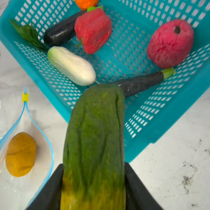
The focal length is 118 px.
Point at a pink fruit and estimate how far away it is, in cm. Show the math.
Position in the image: (170, 43)
Endpoints: (157, 29), (186, 57)
Span in pixels = √((186 − 157)² + (57 − 29)²) = 40 px
Actual span ≈ 6.3 cm
Distance from the camera = focal length × actual span ÷ span in pixels = 118 × 6.3 ÷ 40 = 18.6 cm
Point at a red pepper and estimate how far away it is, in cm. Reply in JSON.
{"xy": [93, 29], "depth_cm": 22.8}
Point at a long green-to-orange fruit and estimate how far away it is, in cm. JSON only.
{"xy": [94, 127], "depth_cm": 7.8}
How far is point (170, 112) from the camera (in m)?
0.135
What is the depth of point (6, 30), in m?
0.245
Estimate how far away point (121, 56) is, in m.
0.264
